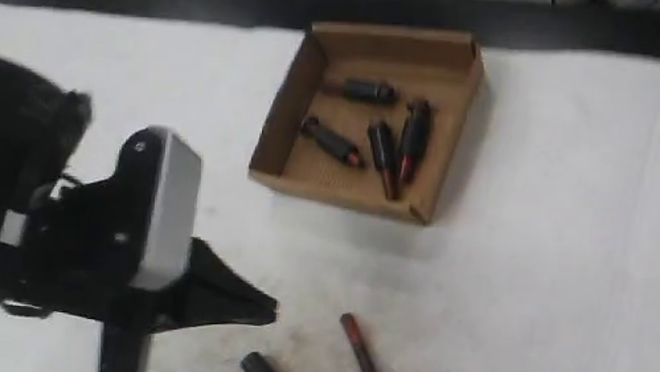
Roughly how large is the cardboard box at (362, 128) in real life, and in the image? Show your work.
Real size ≈ 15.9 cm
Endpoints: (336, 204), (398, 28)
Size in pixels = √((398 - 336)² + (204 - 28)²) = 187 px
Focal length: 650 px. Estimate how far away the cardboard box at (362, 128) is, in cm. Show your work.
Distance from the camera = focal length × real size / size in pixels = 650 × 15.9 / 187 = 55.3 cm
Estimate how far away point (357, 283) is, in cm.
50.1
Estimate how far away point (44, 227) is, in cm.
28.7
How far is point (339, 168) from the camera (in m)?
0.547
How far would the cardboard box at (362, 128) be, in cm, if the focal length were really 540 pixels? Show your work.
Distance from the camera = focal length × real size / size in pixels = 540 × 15.9 / 187 = 45.9 cm
